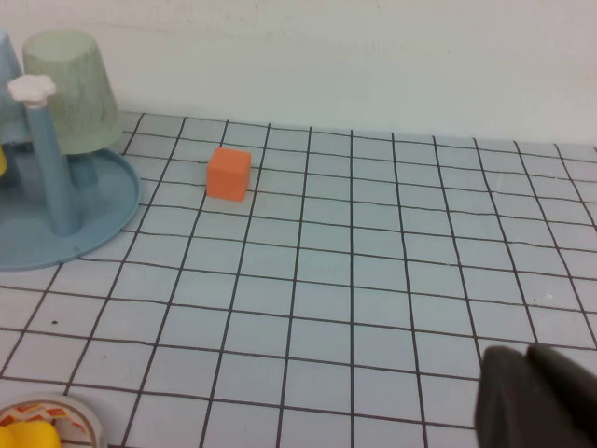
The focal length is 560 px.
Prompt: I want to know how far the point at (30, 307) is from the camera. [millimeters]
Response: I'd estimate 439 mm.

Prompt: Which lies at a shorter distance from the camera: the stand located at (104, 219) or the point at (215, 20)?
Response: The stand located at (104, 219) is the nearer one.

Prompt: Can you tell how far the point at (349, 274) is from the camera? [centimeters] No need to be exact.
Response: 50 cm from the camera.

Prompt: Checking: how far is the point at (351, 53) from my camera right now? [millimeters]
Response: The point at (351, 53) sits about 619 mm away.

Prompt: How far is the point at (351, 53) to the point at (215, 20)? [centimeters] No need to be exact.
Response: About 15 cm.

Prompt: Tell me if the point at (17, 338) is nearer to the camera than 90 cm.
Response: yes

